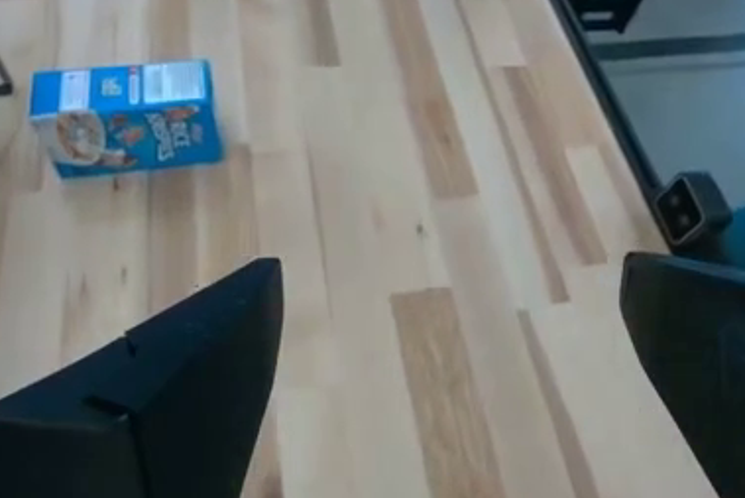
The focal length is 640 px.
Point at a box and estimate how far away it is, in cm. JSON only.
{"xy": [126, 113], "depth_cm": 44.0}
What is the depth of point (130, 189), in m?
0.49
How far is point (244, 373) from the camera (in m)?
0.09
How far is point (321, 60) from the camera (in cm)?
58.9
